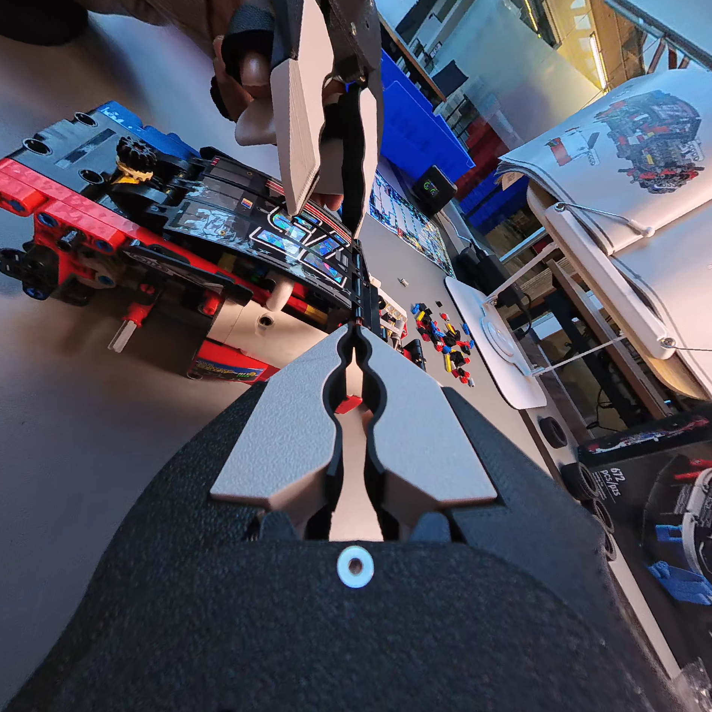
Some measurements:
The distance from the camera to point <18, 365> is 11.5 cm.
The distance from the camera to point <73, 93> is 19.5 cm.
The distance from the camera to point <403, 403> is 8.8 cm.
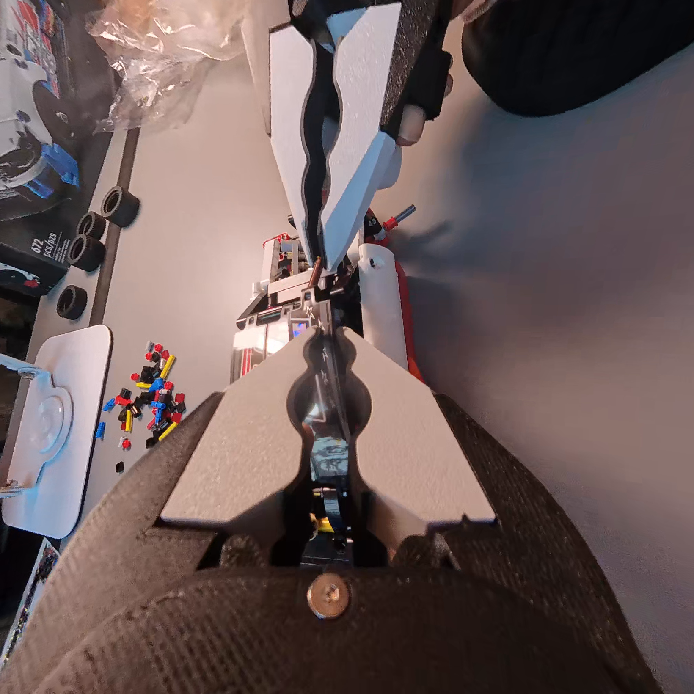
The distance from the camera to point <336, 489> is 15.4 cm.
The distance from the camera to point <225, 447> is 7.7 cm.
The distance from the camera to point <441, 356> is 21.1 cm.
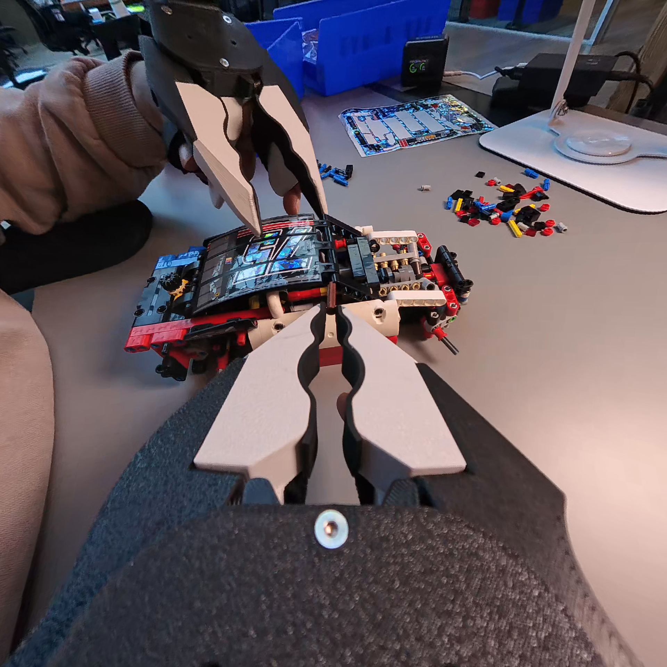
The distance from the camera to point <583, 548> is 13.7 cm.
The distance from the camera to point <44, 601> is 14.6 cm.
The distance from the camera to point <43, 489> is 17.3 cm.
